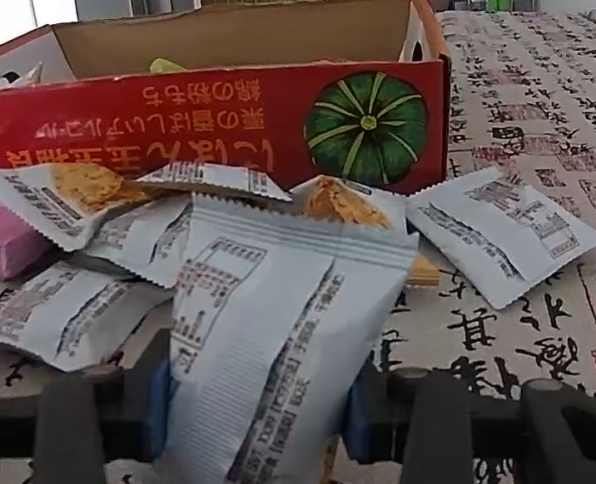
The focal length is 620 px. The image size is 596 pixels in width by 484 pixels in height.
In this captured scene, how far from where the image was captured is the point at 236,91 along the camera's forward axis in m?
0.279

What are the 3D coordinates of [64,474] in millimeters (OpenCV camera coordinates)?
(-27, 28, 65)

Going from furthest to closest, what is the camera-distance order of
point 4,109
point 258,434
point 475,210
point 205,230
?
1. point 4,109
2. point 475,210
3. point 205,230
4. point 258,434

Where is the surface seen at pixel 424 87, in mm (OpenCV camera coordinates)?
(58, -68, 269)

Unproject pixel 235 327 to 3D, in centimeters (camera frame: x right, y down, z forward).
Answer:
(-1.2, 1.6, 11.6)

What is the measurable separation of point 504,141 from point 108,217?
236 millimetres

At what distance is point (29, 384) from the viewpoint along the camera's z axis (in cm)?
19.5

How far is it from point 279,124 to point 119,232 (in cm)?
9.5

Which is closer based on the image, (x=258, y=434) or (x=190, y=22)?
(x=258, y=434)

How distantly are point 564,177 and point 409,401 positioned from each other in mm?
246

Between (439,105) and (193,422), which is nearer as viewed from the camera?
(193,422)

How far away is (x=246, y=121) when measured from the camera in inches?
11.29

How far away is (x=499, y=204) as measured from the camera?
0.257 meters

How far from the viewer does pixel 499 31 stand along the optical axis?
644 millimetres

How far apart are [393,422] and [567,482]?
35 millimetres

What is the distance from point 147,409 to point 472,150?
29.2 cm

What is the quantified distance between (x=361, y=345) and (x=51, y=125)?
0.247 m

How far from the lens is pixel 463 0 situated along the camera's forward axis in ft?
6.686

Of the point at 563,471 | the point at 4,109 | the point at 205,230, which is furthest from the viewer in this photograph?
the point at 4,109

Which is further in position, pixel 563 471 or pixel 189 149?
pixel 189 149

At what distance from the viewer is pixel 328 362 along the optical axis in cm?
10.9

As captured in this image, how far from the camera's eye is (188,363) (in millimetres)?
117

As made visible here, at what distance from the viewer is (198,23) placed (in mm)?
481
